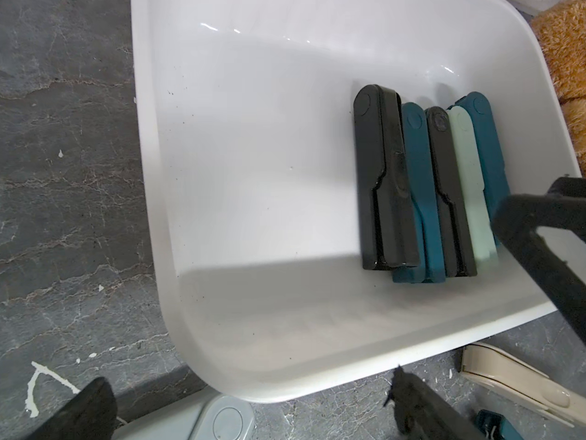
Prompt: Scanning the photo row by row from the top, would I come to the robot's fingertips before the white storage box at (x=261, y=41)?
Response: nope

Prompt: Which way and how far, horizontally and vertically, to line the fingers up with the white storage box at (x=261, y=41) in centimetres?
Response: right 0.4 centimetres, up 9.8 centimetres

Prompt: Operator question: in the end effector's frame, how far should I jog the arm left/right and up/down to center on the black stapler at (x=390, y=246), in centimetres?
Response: right 9.7 centimetres, down 2.6 centimetres

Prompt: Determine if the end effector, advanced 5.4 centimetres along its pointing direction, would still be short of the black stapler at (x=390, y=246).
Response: yep

